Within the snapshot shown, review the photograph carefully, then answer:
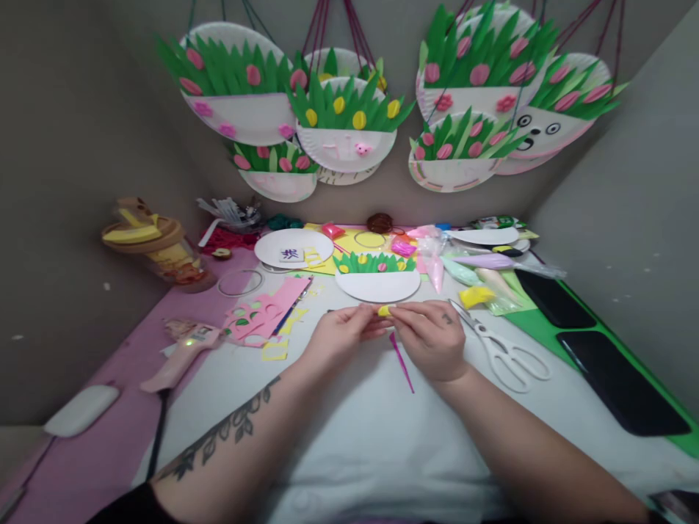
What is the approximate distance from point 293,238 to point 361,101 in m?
0.360

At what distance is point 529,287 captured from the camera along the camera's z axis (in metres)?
0.437

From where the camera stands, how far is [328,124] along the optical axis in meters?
0.396

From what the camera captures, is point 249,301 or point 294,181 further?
point 294,181

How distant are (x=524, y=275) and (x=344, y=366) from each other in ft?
1.401

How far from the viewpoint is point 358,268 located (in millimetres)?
484

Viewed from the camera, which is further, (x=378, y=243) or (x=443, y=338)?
(x=378, y=243)

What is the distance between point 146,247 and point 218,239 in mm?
228

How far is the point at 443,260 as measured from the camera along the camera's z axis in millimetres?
497

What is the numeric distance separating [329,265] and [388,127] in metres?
0.355

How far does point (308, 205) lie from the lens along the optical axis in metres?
0.585

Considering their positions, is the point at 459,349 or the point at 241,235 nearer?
the point at 459,349

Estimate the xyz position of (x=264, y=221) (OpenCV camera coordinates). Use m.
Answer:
(-0.215, -0.137, 0.600)

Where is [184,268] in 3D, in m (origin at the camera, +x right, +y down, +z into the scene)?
(-0.263, 0.013, 0.387)

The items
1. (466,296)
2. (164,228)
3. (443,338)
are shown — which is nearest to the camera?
(443,338)

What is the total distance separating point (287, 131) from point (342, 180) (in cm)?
15.0

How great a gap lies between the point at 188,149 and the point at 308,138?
0.283 meters

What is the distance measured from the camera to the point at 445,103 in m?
0.351

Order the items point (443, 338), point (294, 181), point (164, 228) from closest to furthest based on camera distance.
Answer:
point (443, 338) → point (164, 228) → point (294, 181)

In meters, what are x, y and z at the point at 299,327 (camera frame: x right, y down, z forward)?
(-0.082, 0.145, 0.389)

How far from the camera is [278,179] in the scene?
503mm

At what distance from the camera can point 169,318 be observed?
39.2 centimetres

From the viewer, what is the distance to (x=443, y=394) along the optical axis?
0.264m
